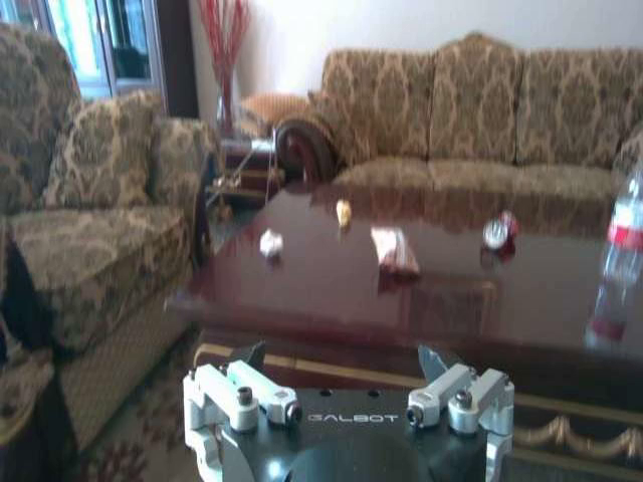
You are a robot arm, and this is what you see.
Range to the spot at pixel (516,83)?

6.6 ft.

how far the spot at pixel (190,211) from the spot at pixel (481,27)

6.9 ft.

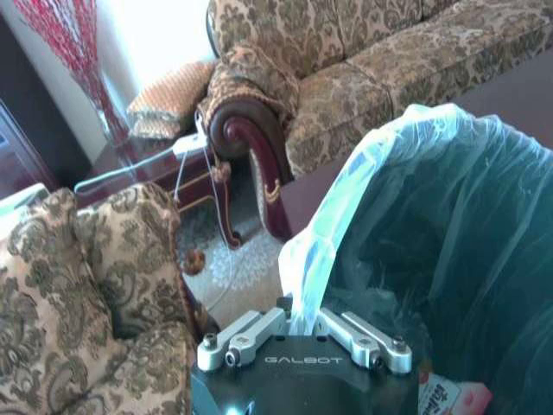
Range to the spot at pixel (120,124)?

6.0 ft.

how far the spot at pixel (262,303) from the spot at pixel (29,54)

6.2 ft.

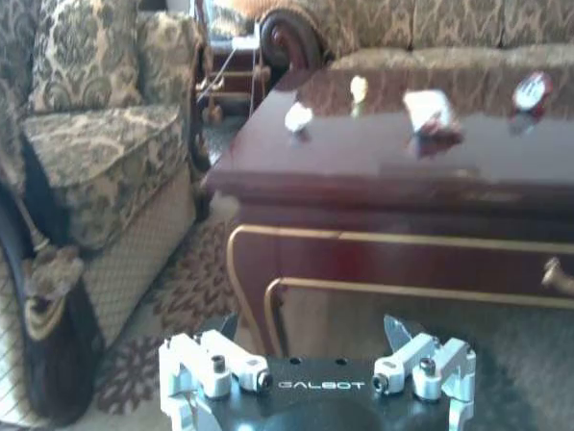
Range to the spot at pixel (431,45)?

6.4 ft.

how far the spot at pixel (431,45) from the spot at pixel (128,46)

5.7 ft.

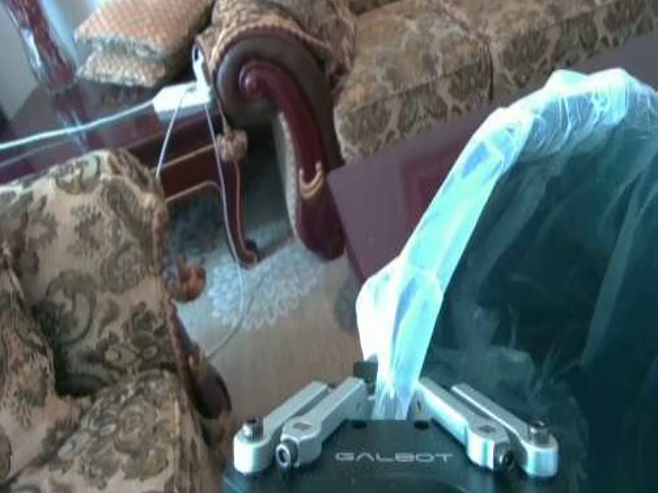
Range to the spot at pixel (183,15)?

5.0 ft.

how far the spot at pixel (206,171) from the spot at pixel (568,100)

4.4 ft.

